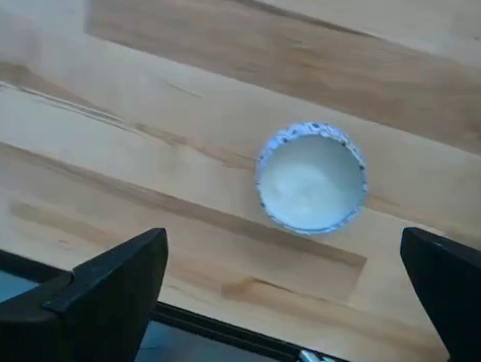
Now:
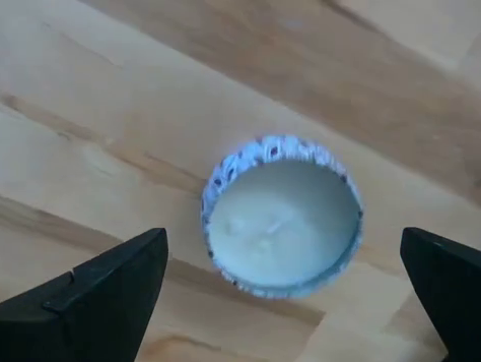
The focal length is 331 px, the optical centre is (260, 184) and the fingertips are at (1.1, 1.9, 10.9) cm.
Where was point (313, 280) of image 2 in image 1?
[338, 223]
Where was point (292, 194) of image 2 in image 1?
[315, 161]
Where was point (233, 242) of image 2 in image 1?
[279, 199]
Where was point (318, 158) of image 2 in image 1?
[322, 133]
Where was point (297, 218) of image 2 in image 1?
[319, 178]
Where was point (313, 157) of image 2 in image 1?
[319, 133]
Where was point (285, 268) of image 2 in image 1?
[318, 216]
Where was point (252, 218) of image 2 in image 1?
[290, 180]
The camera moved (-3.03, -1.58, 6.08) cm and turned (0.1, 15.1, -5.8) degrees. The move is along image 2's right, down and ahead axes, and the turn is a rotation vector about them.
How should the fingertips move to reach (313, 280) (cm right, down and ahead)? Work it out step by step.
Match in image 1: (338, 223)
Lens distortion: small
Corrected for the turn = (338, 223) rotated by (-0.1, -15.1, 5.8) degrees = (245, 226)
Shift in x = 245 − 313 = -68 px
Pixels from centre = 245 − 260 = -15 px
Depth = (focal length × move right − pixels from centre × move ahead) ÷ shift = (331 × (-3.03) − (-15) × 6.08) ÷ (-68) = (-1002.93 − (-91.2)) ÷ (-68) = -911.73 ÷ (-68) = 13.4 cm
Right of the camera = (x − centre x) × depth ÷ focal length = (313 − 260) × 13.4 ÷ 331 = 2.1 cm
Down from the camera = (y − centre y) × depth ÷ focal length = (280 − 184) × 13.4 ÷ 331 = 3.9 cm
Offset = (right, down, depth) − fingertips = (2.1, 3.9, 13.4) − (1.1, 1.9, 10.9) = (1.0, 2.0, 2.5) cm
Is that point where the fingertips would close? no
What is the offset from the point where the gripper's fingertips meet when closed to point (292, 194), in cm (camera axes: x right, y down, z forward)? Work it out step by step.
Match in image 1: (315, 161)
Lens distortion: small
Corrected for the turn = (315, 161) rotated by (-0.1, -15.1, 5.8) degrees = (229, 163)
Shift in x = 229 − 292 = -63 px
Pixels from centre = 229 − 260 = -31 px
Depth = (focal length × move right − pixels from centre × move ahead) ÷ shift = (331 × (-3.03) − (-31) × 6.08) ÷ (-63) = (-1002.93 − (-188.48)) ÷ (-63) = -814.45 ÷ (-63) = 12.9 cm
Right of the camera = (x − centre x) × depth ÷ focal length = (292 − 260) × 12.9 ÷ 331 = 1.2 cm
Down from the camera = (y − centre y) × depth ÷ focal length = (194 − 184) × 12.9 ÷ 331 = 0.4 cm
Offset = (right, down, depth) − fingertips = (1.2, 0.4, 12.9) − (1.1, 1.9, 10.9) = (0.1, -1.5, 2.0) cm
Is that point where the fingertips would close? no
